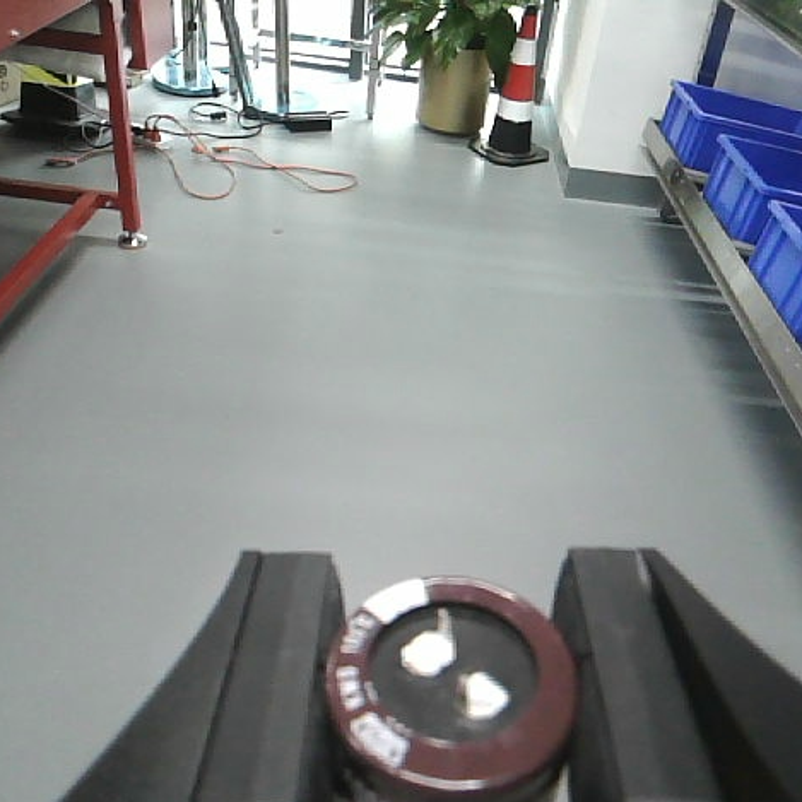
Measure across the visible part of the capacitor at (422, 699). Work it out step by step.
Real size ~ 2.8 cm
Opposite edges: (329, 699), (575, 699)
Size in the image = 575 - 329 = 246 px
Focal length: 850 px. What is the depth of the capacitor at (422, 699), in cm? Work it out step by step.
Depth = focal length * real size / size in the image = 850 * 2.8 / 246 = 9.7 cm
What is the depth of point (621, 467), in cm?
180.4
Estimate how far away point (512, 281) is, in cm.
240.5
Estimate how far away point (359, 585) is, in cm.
147.4
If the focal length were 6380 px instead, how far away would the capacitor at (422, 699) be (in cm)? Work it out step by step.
Depth = focal length * real size / size in the image = 6380 * 2.8 / 246 = 72.6 cm
